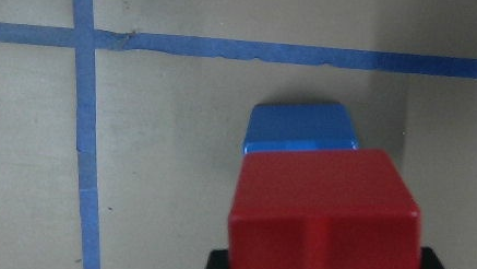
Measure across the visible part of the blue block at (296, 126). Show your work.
True size ≈ 4.8 cm
Edge pixels: (246, 130), (351, 123)
Apparent size = √((351 − 246)² + (130 − 123)²) = 105 px
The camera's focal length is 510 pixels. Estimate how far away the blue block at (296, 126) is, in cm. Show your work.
Depth = focal length × true size / apparent size = 510 × 4.8 / 105 = 23.3 cm
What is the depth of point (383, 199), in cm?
13.5
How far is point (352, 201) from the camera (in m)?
0.134
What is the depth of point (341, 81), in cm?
25.5
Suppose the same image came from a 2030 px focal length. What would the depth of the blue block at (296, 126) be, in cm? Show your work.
Depth = focal length × true size / apparent size = 2030 × 4.8 / 105 = 92.8 cm
